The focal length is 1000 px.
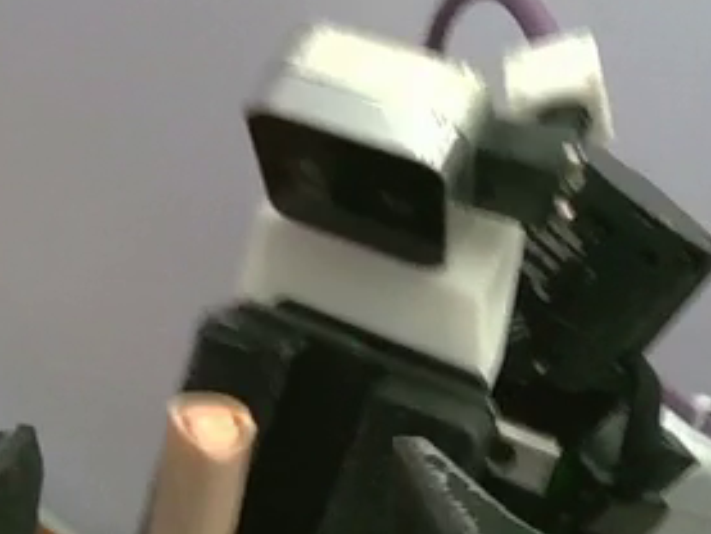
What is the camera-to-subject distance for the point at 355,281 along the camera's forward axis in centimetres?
21.3

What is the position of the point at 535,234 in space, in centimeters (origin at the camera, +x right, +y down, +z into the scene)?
(4.5, -0.8, 26.0)

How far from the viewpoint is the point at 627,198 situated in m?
0.25

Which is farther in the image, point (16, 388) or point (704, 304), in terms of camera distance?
point (16, 388)

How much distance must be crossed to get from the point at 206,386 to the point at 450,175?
0.07 metres

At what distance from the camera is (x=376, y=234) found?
0.672 feet

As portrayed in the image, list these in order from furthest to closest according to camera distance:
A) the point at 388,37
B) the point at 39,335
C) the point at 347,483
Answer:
the point at 39,335, the point at 388,37, the point at 347,483

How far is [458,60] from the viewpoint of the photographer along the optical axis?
69.1 centimetres

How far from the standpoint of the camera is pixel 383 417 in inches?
7.46

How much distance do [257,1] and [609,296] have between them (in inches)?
19.32

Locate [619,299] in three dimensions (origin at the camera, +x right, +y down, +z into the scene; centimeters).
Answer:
(6.7, 0.8, 26.4)

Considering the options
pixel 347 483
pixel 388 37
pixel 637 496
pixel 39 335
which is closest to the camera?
pixel 347 483

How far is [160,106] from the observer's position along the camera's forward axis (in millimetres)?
726

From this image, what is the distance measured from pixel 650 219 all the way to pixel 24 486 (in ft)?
0.58

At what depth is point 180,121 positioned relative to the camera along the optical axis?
28.64 inches

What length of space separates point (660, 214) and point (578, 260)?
23 mm

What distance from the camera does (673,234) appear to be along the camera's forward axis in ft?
0.85

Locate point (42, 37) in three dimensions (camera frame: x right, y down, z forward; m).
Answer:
(-0.230, -0.169, 0.721)

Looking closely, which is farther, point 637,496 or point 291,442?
point 637,496

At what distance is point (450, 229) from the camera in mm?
198

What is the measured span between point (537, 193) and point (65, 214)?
0.62 m

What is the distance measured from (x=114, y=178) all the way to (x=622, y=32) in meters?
0.37
